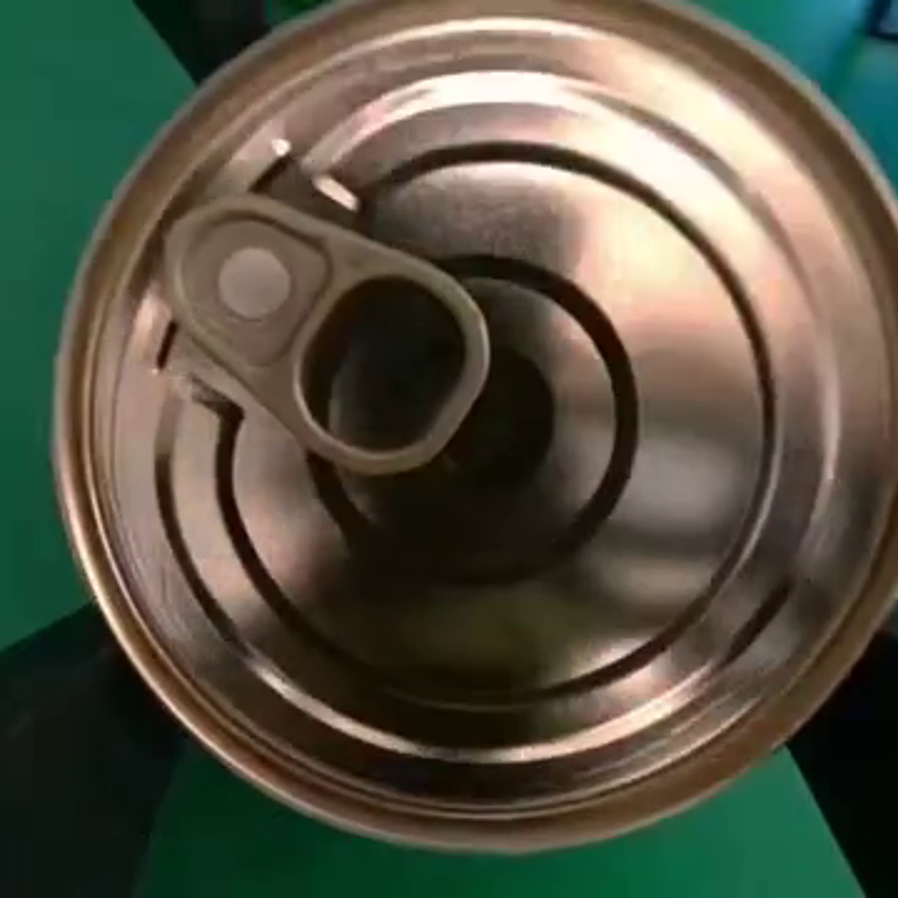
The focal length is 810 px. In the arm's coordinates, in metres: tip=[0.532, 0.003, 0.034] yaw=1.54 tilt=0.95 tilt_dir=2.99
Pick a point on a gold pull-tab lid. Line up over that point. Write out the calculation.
Gold pull-tab lid: at (495, 410)
Going straight down, the gripper lands at: (477, 588)
Error right in the picture ≈ -0.005 m (as if seen from straight overhead; perspective puts the point's pixel right of the landing spot)
Error up in the picture ≈ 0.007 m
Picture right, in the arm's axes = (cos(yaw), sin(yaw)) = (cos(1.54), sin(1.54)) = (0.031, 1.000)
Picture up, in the arm's axes = (-sin(yaw), cos(yaw)) = (-1.000, 0.031)
Move = error right × picture right + error up × picture up = -0.005 × (0.031, 1.000) + 0.007 × (-1.000, 0.031) = (-0.007, -0.005) m
New position = tip + move = (0.532, 0.003) + (-0.007, -0.005) = (0.525, -0.002) m
Distance to move = √((-0.007)² + (-0.005)²) = 0.009 m
Lined up before the move (within 0.02 m)? 0.009 < 0.02, so yes
